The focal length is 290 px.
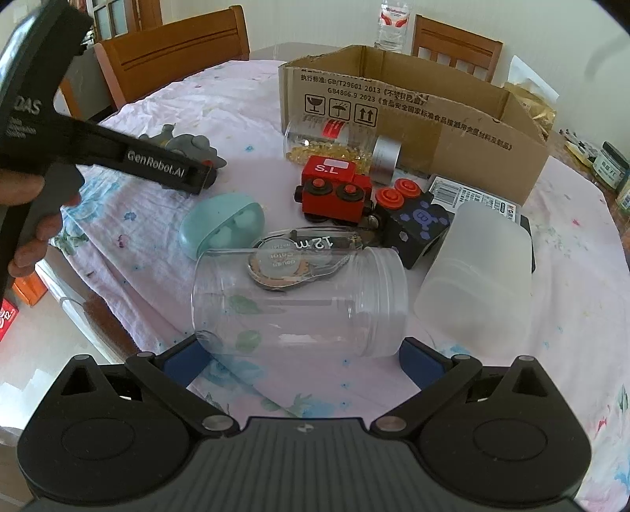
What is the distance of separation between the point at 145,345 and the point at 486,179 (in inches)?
11.18

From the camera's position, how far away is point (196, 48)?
19.85 inches

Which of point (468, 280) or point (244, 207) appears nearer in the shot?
point (468, 280)

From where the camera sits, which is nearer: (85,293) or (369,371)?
(369,371)

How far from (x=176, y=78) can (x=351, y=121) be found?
0.52 metres

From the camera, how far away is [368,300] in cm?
12.5

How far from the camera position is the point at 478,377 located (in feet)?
0.25

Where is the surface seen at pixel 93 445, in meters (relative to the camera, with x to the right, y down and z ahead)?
(-0.042, 0.035, 0.039)

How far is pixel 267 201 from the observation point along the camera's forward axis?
0.22 metres

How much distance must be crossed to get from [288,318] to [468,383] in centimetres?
7.5

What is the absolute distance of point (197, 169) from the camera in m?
0.14

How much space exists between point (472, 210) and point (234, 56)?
0.67m

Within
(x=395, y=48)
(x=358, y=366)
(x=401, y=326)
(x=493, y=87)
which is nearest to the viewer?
(x=401, y=326)

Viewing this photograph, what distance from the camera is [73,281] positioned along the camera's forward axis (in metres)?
0.17

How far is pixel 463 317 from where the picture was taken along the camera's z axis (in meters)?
0.14

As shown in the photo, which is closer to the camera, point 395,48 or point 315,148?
point 315,148

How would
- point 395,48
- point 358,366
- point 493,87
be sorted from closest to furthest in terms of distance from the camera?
point 358,366 → point 493,87 → point 395,48

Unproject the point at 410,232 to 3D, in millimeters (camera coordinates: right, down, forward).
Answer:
(63, -23, 168)

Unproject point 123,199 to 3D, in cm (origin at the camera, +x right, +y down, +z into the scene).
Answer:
(-16.4, -6.3, 22.2)

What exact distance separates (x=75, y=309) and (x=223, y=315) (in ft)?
0.45

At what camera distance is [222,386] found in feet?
0.45

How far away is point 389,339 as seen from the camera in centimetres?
12.6

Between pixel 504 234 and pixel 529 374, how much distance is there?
0.11 m
